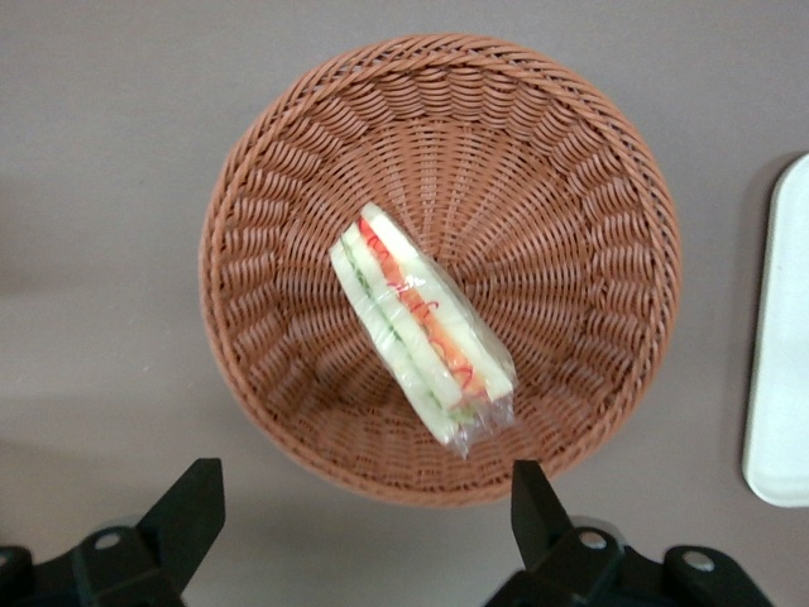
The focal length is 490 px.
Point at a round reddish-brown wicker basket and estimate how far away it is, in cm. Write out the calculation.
Position in the image: (569, 190)
Edges: (273, 438), (608, 103)
Size in the image = √((608 − 273)² + (438 − 103)²) = 474 px
True size ≈ 29.0 cm
Depth = focal length × true size / size in the image = 490 × 29.0 / 474 = 30.0 cm
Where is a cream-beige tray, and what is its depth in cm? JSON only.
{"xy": [778, 381], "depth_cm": 36.2}
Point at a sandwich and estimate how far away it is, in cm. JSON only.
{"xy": [420, 326], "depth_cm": 26.3}
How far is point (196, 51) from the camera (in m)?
0.321
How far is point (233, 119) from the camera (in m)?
0.330
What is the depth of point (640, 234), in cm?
29.3
